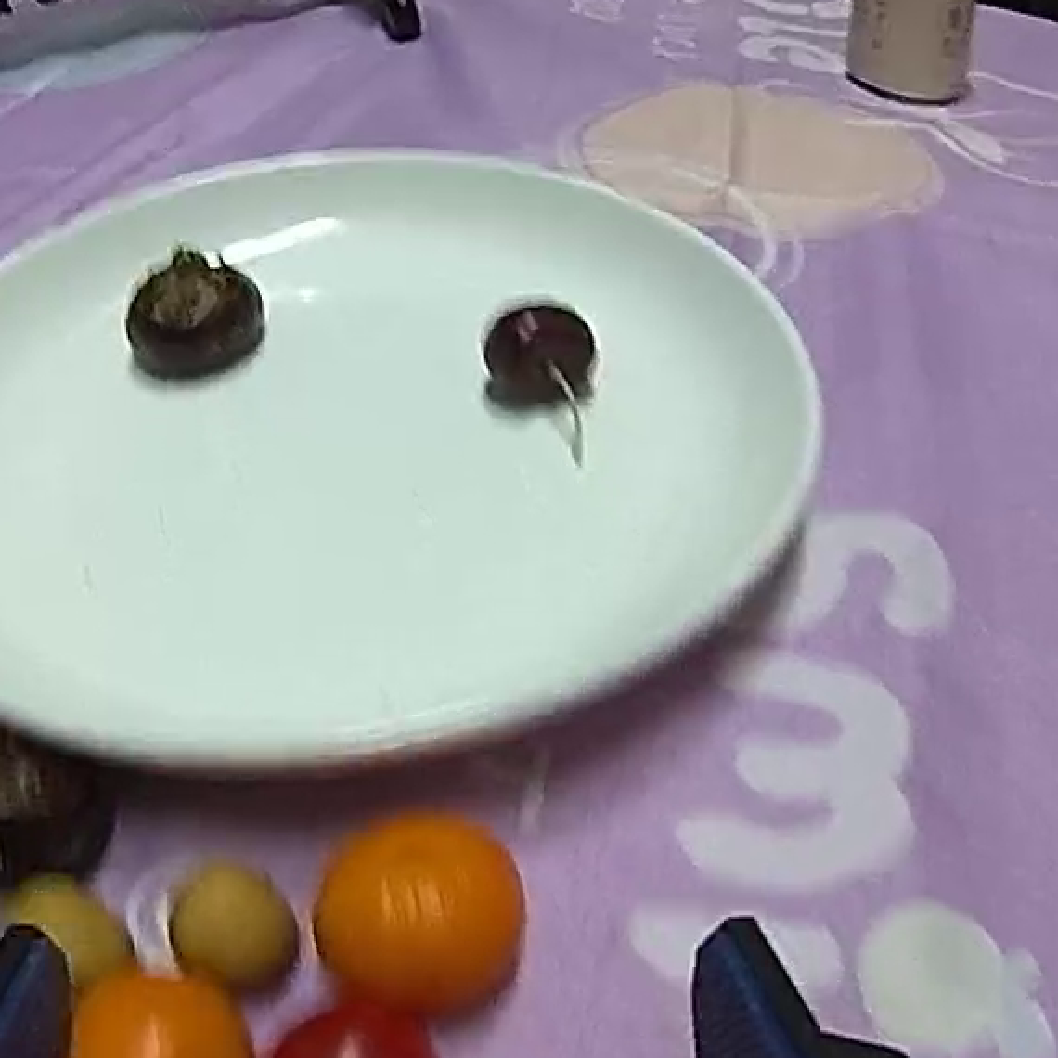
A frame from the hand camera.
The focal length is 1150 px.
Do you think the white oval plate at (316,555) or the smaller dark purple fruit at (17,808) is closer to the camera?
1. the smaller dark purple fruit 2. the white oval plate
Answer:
1
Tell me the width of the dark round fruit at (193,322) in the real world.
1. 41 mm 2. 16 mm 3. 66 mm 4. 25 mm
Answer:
1
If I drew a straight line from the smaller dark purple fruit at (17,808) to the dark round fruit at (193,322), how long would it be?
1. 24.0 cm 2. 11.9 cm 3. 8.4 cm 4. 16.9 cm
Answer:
4
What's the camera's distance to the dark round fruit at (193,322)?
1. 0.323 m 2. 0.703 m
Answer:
1
